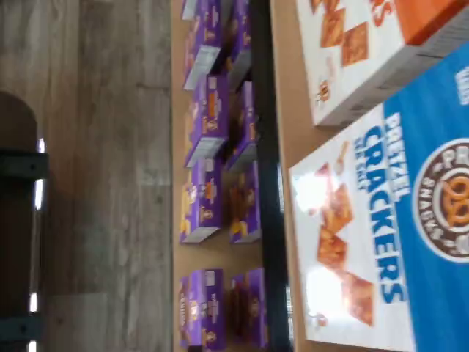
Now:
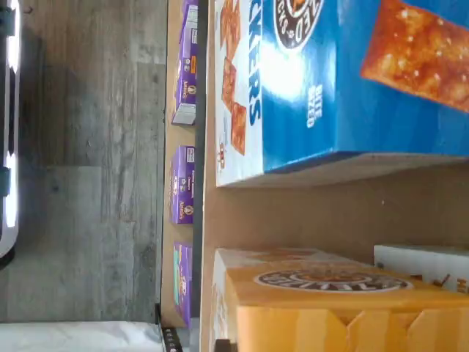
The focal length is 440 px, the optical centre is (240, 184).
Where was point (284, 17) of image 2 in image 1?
[435, 225]
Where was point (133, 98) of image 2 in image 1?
[139, 221]
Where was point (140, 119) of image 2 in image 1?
[145, 241]
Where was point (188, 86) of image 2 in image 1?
[205, 211]
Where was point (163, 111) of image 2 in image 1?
[169, 230]
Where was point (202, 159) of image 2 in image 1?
[282, 309]
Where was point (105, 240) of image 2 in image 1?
out of view
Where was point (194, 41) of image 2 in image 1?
[210, 169]
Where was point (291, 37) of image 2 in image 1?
[449, 245]
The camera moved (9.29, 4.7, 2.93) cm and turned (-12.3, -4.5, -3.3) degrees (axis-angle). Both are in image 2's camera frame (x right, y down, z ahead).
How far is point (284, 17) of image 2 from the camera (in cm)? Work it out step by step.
Same point in image 1: (435, 225)
Lens distortion: small
Corrected for the turn = (435, 225) rotated by (12.3, 4.5, 3.3) degrees = (478, 143)
Shift in x = 478 - 284 = 194 px
Pixels from centre = 478 - 240 = 238 px
Depth = (focal length * move right - pixels from centre * move ahead) / shift = (440 * 9.29 - 238 * 2.93) / 194 = (4087.6 - 697.34) / 194 = 3390.26 / 194 = 17.5 cm
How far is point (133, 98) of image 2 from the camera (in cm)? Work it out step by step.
Same point in image 1: (139, 221)
Lens distortion: small
Corrected for the turn = (139, 221) rotated by (12.3, 4.5, 3.3) degrees = (175, 121)
Shift in x = 175 - 133 = 42 px
Pixels from centre = 175 - 240 = -65 px
Depth = (focal length * move right - pixels from centre * move ahead) / shift = (440 * 9.29 - (-65) * 2.93) / 42 = (4087.6 - (-190.45)) / 42 = 4278.05 / 42 = 101.9 cm
